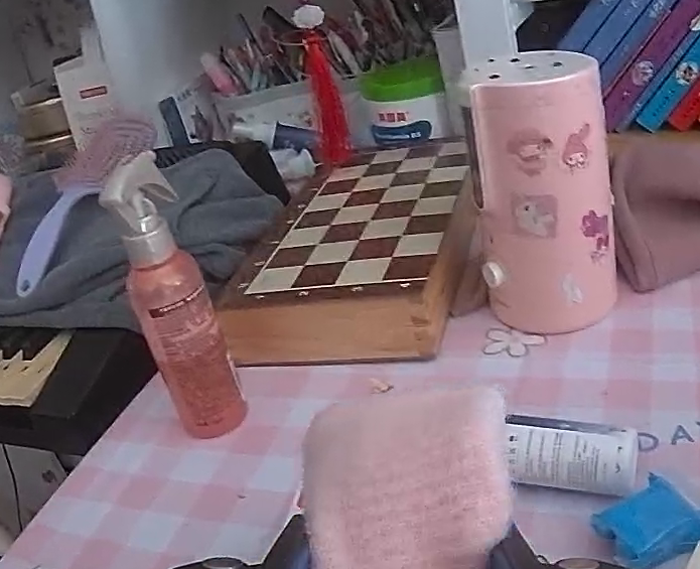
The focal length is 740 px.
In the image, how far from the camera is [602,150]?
423 millimetres

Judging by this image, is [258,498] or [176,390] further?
[176,390]

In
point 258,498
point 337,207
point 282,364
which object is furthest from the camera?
point 337,207

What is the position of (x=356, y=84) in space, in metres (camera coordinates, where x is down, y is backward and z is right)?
(-0.215, -0.787, 0.005)

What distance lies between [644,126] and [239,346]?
0.40m

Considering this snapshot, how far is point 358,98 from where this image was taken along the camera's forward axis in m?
0.78

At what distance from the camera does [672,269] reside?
0.48 metres

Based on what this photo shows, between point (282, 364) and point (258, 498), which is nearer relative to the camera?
point (258, 498)

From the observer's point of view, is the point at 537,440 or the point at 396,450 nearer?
the point at 396,450

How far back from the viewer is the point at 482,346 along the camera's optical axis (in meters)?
0.47

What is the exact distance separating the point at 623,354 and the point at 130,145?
51.4cm

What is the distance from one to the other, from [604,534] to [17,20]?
114.9cm

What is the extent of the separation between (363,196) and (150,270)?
240mm

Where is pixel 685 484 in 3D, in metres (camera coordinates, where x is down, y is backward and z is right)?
(0.096, -0.331, 0.163)

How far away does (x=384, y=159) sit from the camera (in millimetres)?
669

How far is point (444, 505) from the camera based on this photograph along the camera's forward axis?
12.3cm

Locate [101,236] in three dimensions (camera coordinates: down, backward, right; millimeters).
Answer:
(-43, -608, -208)

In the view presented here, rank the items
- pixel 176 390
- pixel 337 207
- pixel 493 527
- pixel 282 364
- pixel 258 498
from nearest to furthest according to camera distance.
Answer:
pixel 493 527, pixel 258 498, pixel 176 390, pixel 282 364, pixel 337 207

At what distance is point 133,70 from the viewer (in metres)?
0.80

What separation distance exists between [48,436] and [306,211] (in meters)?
0.26

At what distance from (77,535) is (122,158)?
420 millimetres

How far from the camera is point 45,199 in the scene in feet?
2.32

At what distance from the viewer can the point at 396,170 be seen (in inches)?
25.29
